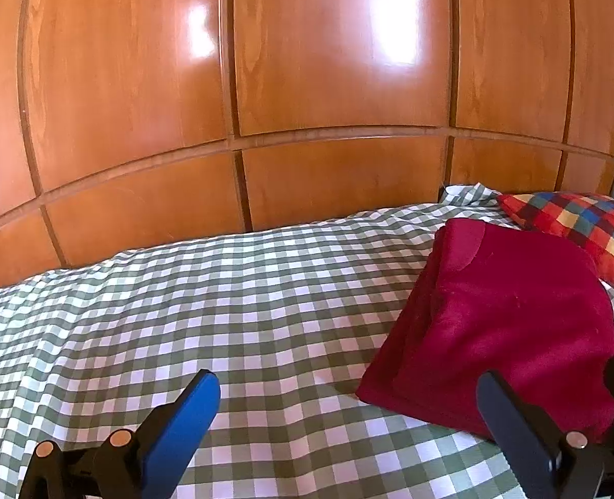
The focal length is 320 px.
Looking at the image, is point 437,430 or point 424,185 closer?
point 437,430

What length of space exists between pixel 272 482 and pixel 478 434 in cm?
15.3

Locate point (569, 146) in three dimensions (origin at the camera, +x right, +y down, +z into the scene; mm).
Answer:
(692, -314, 613)

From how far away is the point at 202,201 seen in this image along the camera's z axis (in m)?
0.552

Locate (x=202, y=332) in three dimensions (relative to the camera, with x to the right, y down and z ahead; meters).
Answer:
(-0.110, 0.083, 0.309)

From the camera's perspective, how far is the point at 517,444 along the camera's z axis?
2.62 inches

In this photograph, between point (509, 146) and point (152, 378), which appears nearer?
point (152, 378)

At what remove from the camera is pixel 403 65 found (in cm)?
48.6

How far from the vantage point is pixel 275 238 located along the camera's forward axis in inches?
19.17

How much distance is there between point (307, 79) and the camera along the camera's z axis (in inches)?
18.82

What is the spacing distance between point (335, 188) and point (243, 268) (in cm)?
25.4

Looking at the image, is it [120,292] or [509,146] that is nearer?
[120,292]

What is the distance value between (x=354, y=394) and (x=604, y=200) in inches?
26.08

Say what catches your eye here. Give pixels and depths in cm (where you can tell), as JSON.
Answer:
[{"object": "wooden wall panels", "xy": [337, 45], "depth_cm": 45.4}, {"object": "red folded garment", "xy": [506, 322]}, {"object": "bed", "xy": [255, 312], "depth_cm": 33.5}]

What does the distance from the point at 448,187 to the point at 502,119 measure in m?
0.214

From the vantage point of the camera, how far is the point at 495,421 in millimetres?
83

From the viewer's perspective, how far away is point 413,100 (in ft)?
1.713

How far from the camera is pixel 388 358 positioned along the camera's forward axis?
0.233m
